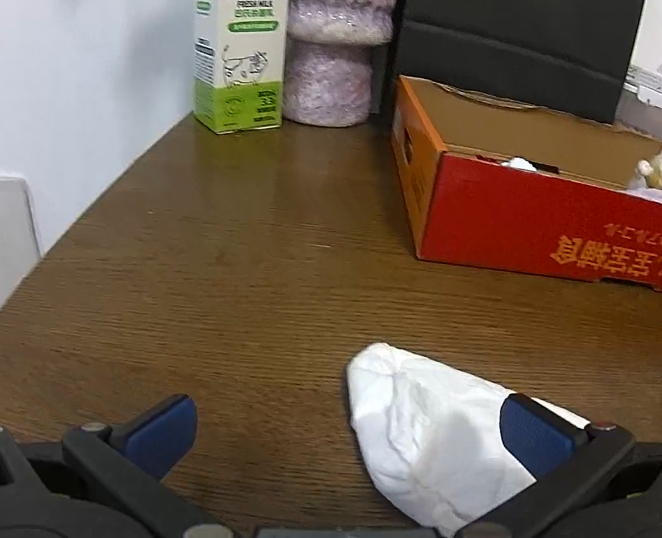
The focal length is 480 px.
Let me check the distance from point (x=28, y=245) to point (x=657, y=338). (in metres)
About 0.900m.
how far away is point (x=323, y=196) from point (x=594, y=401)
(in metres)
About 0.234m.
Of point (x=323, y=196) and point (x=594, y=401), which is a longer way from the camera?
Point (x=323, y=196).
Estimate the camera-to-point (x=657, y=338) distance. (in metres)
About 0.250m.
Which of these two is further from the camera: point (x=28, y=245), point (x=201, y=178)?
Point (x=28, y=245).
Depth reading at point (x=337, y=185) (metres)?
About 0.369m.
